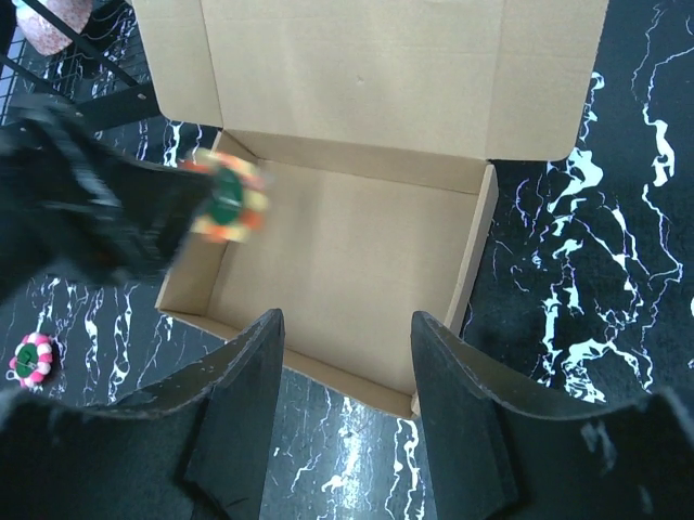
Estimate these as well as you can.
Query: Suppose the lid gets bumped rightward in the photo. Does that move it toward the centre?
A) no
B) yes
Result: A
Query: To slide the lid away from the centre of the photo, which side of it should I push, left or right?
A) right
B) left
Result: B
